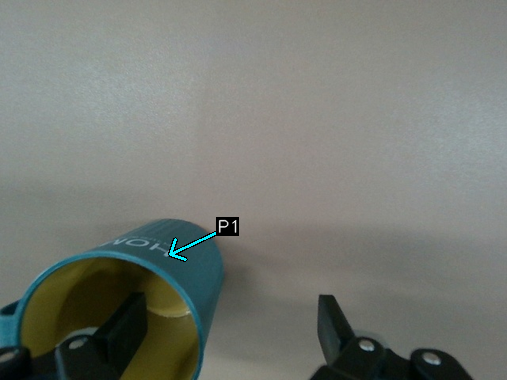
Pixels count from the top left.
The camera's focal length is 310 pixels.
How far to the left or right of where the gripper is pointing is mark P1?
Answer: 1.3 in left
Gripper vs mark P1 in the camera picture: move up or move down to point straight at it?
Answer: up
